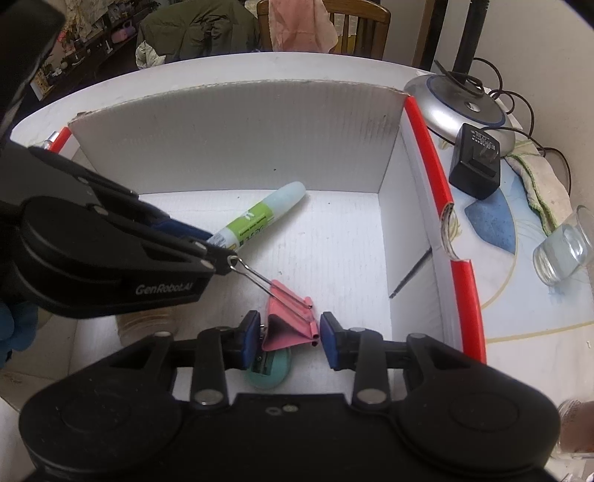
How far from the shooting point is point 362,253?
8.64 inches

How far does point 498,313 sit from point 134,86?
25.09 inches

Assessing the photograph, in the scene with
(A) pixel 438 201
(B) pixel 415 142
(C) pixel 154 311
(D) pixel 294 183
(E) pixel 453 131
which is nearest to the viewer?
(A) pixel 438 201

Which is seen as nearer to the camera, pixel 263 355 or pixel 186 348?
pixel 186 348

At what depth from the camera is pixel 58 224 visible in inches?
2.63

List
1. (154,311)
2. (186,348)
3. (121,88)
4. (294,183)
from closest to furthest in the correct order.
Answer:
(186,348), (154,311), (294,183), (121,88)

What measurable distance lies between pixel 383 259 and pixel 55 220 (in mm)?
215

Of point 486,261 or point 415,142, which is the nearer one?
point 415,142

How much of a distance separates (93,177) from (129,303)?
9.9 centimetres

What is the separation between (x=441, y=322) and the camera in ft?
0.369

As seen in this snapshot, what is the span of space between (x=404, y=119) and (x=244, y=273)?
0.163m

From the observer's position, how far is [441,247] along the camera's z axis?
0.115 m

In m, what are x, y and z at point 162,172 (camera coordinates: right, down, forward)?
(-0.120, -0.075, 0.230)

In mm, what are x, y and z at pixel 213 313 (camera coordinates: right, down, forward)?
(-59, 45, 201)

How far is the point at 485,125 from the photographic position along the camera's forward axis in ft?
0.856

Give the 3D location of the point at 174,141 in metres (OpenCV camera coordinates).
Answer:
(-0.096, -0.092, 0.199)

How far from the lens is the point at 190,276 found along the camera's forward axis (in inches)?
4.29

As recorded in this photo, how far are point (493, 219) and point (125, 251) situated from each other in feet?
1.020

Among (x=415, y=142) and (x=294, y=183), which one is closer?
(x=415, y=142)

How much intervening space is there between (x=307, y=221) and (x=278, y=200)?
3.2cm

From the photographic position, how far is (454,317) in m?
0.100

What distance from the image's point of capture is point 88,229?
2.99 inches

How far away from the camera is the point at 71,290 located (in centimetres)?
6.2
